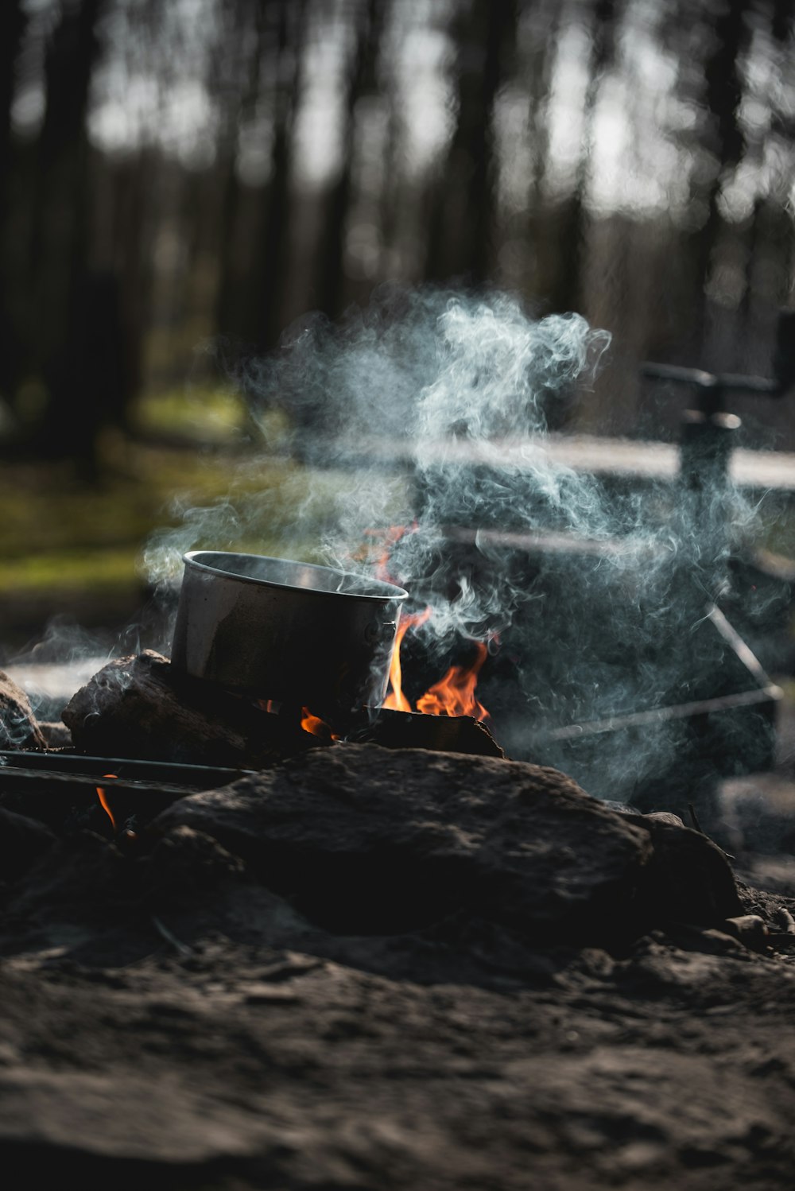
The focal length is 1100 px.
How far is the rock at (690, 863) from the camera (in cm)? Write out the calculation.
Edges: (622, 814), (743, 914)
True size ≈ 32.9 cm
Size in pixels = √((743 − 622)² + (914 − 814)²) = 157 px
Depth = focal length × true size / size in pixels = 1100 × 32.9 / 157 = 230.5 cm
